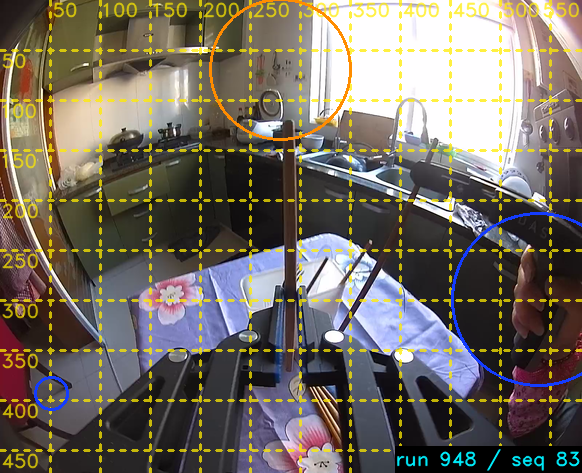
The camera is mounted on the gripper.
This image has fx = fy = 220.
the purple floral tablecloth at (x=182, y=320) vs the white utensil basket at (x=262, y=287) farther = The purple floral tablecloth.
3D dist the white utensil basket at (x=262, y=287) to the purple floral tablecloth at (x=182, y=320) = 8.9 in.
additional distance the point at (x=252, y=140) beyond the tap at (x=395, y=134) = 16.2 in.
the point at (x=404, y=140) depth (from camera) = 44.6 in.
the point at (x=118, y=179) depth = 44.9 in.
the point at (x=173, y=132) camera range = 61.5 in.
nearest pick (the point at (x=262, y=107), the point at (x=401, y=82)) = The point at (x=401, y=82).
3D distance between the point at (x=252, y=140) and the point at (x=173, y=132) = 30.2 in.
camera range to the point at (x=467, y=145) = 37.0 in.
